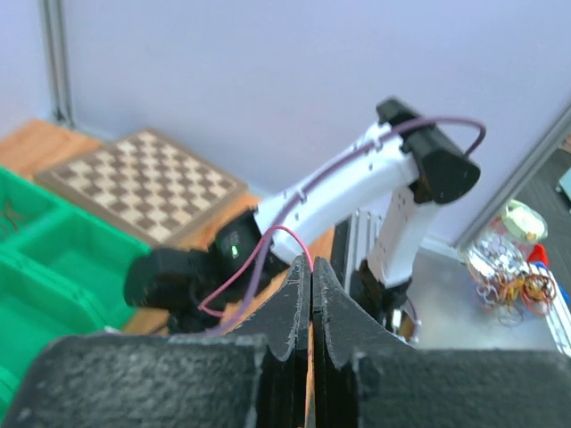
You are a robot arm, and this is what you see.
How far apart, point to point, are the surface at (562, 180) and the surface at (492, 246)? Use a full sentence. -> The surface at (562, 180) and the surface at (492, 246) are 319.7 cm apart.
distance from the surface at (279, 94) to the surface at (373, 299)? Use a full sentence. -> A straight line from the surface at (279, 94) to the surface at (373, 299) would be 46.7 cm long.
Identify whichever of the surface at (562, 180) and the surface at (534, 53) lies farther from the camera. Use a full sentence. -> In this photo, of the surface at (562, 180) and the surface at (534, 53), the more distant one is the surface at (562, 180).
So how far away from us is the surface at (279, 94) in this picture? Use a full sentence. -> The range from the camera to the surface at (279, 94) is 82.3 cm.
